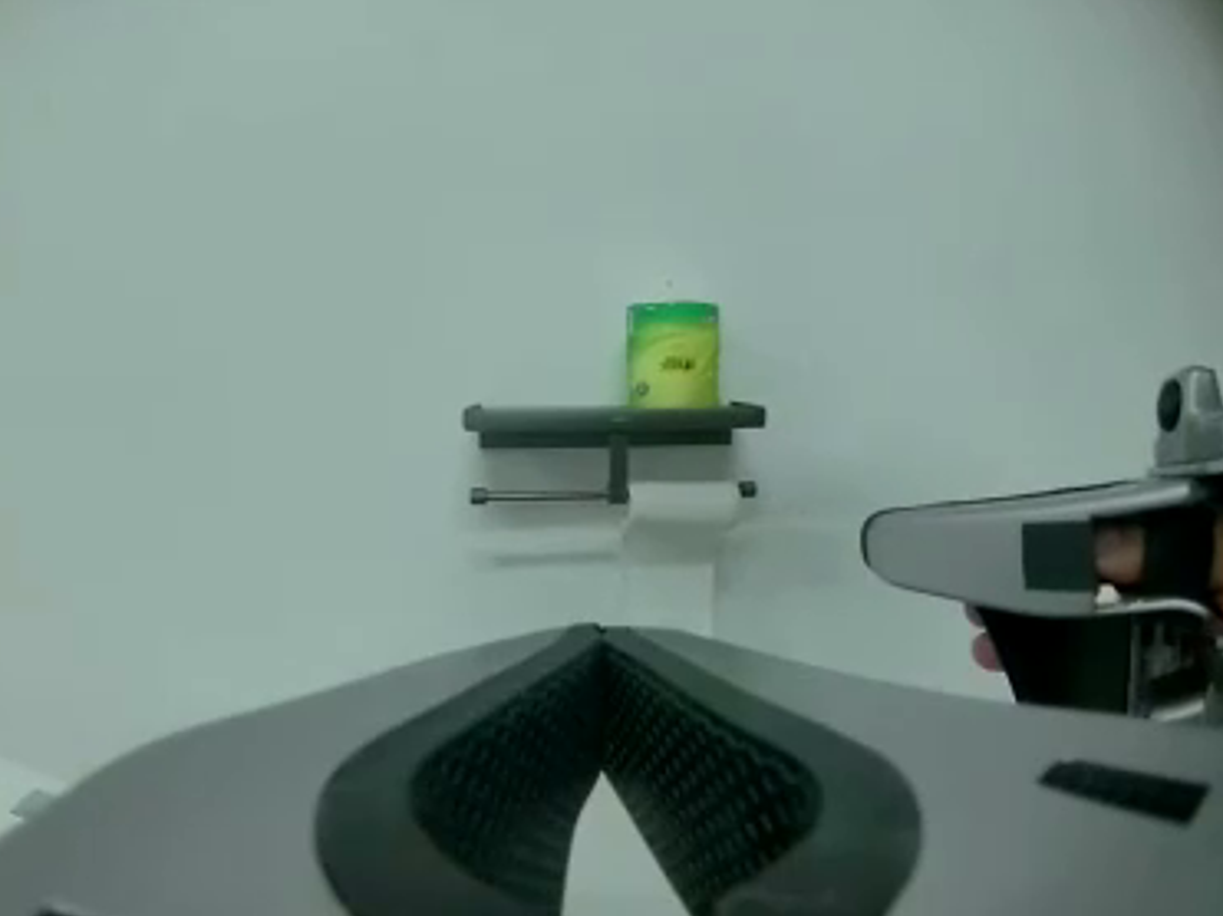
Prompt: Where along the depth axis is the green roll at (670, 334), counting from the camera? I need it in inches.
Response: Approx. 18.3 in

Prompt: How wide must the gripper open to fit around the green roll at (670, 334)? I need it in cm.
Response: Approx. 8.2 cm

